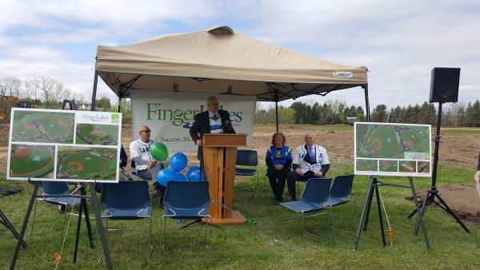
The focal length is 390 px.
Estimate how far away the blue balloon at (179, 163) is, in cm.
560.2
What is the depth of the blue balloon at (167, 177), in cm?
544.1
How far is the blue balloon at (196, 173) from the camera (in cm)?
545.3
